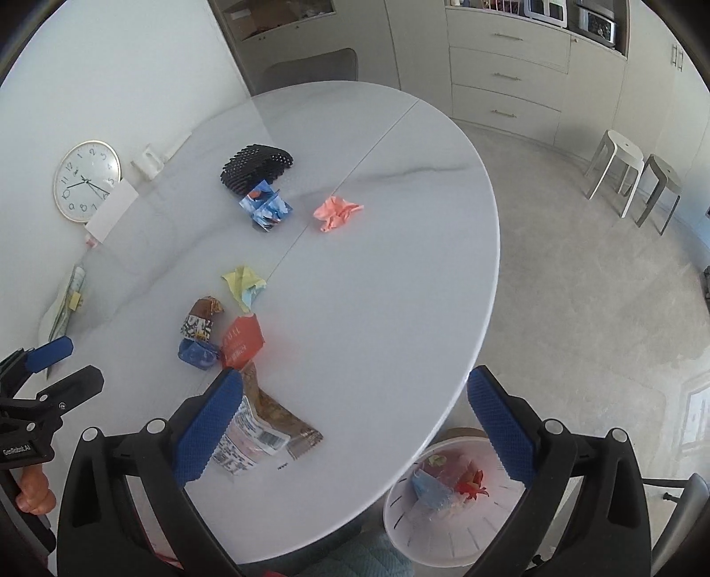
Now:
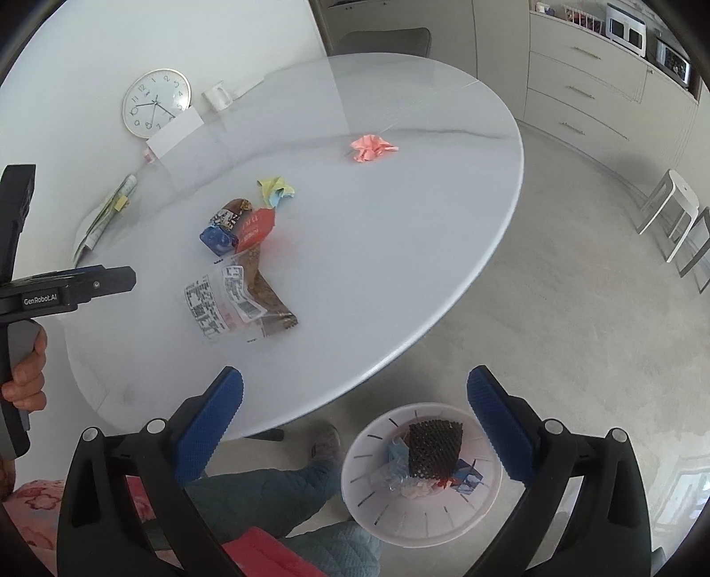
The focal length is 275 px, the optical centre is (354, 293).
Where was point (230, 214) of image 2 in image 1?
[202, 321]
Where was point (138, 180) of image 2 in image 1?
[86, 271]
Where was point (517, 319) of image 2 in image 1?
[495, 318]
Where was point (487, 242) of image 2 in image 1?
[485, 302]
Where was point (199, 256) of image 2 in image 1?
[182, 371]
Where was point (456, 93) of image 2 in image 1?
[402, 119]
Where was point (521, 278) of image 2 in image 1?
hidden
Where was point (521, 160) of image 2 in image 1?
[492, 191]
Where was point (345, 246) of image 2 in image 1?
[344, 341]
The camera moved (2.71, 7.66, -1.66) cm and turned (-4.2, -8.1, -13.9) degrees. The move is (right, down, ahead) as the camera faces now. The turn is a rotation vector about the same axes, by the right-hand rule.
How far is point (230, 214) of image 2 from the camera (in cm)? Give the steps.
Same point in image 1: (202, 321)
Lens distortion: too large to triangulate
Depth by eye ≈ 32.4 cm
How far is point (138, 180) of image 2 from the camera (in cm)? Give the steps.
Same point in image 1: (86, 271)
Lens distortion: too large to triangulate
Depth by eye ≈ 61.1 cm
